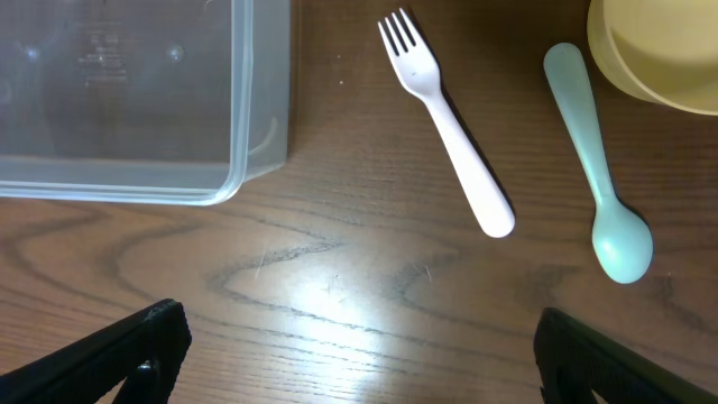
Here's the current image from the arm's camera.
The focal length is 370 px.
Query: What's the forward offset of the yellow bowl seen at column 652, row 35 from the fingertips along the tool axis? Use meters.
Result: 0.167 meters
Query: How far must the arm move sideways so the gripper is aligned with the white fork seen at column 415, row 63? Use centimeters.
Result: 3.8 centimeters to the right
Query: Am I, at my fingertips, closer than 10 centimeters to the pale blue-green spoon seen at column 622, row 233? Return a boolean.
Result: false
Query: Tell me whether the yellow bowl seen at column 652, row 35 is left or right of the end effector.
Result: right
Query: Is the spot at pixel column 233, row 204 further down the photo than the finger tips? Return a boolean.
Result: false
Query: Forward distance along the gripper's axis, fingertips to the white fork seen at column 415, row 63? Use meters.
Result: 0.180 meters
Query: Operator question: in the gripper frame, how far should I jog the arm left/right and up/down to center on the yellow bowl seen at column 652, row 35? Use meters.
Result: 0.176 meters to the right / 0.071 meters up
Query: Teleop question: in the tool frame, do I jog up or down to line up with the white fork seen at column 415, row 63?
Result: up
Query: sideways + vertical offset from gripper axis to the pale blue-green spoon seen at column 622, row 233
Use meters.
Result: 0.168 meters to the right / 0.043 meters down
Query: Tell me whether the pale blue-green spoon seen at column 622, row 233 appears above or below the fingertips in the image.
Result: above
